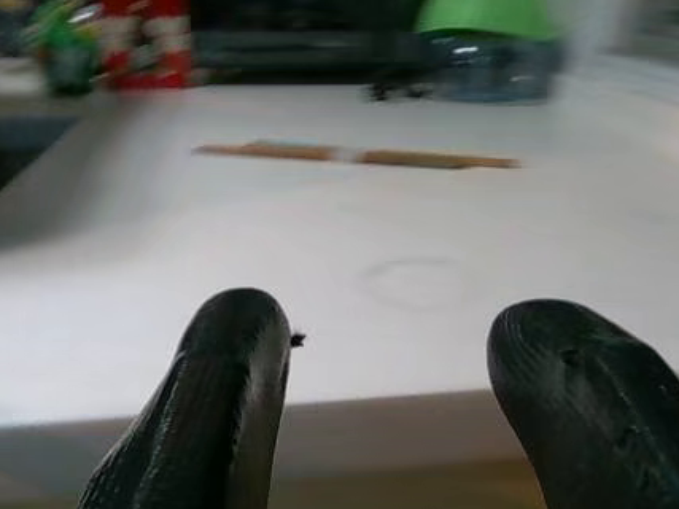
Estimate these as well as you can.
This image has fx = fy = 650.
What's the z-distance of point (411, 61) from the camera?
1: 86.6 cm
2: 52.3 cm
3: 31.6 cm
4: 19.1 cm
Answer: 1: 86.6 cm
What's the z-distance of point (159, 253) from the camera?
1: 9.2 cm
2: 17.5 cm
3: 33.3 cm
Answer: 3: 33.3 cm
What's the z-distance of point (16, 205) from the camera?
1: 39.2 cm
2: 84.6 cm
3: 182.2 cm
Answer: 1: 39.2 cm
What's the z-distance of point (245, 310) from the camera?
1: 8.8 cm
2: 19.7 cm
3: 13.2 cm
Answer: 1: 8.8 cm
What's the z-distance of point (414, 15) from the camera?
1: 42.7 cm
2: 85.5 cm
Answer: 2: 85.5 cm
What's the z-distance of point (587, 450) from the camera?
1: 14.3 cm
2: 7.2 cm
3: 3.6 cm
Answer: 2: 7.2 cm
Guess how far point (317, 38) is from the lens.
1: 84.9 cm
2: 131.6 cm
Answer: 1: 84.9 cm
